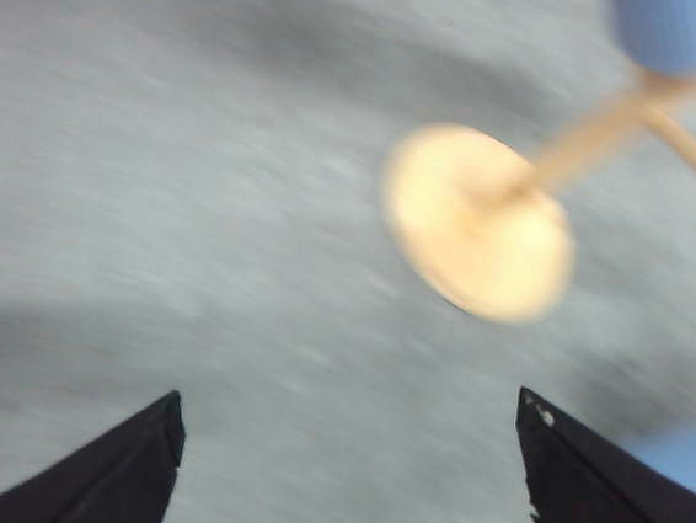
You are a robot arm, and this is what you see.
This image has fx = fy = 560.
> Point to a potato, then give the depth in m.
The camera can't see the potato from here.
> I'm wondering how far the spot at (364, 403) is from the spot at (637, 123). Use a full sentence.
The straight-line distance between the spot at (637, 123) and the spot at (364, 403) is 0.208 meters.
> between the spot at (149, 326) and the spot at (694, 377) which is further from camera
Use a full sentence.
Of the pair the spot at (149, 326) and the spot at (694, 377), the one farther out is the spot at (694, 377).
